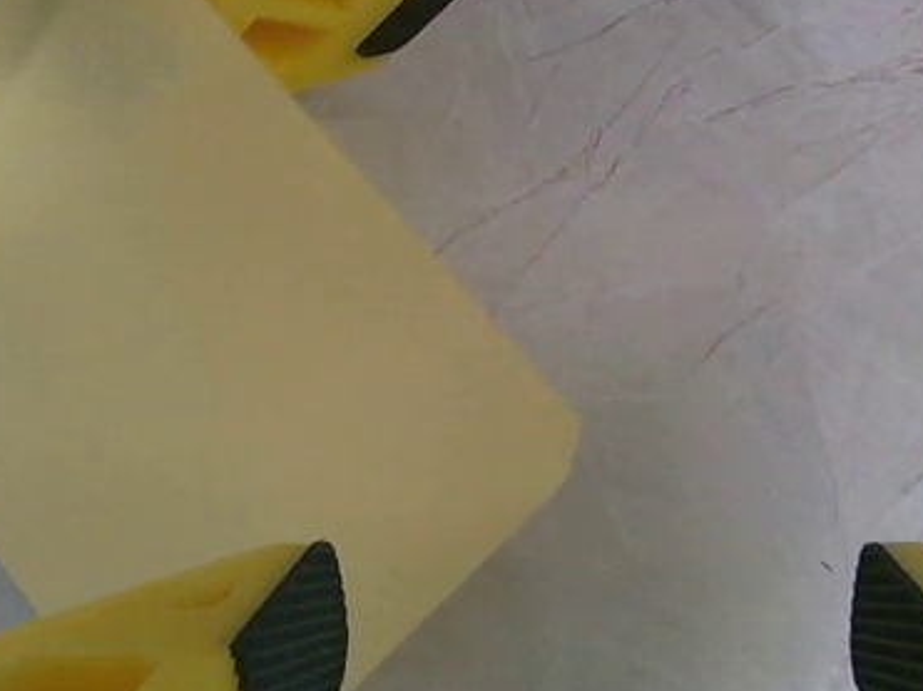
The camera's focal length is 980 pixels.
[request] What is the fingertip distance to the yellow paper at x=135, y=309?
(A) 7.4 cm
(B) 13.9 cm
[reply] A
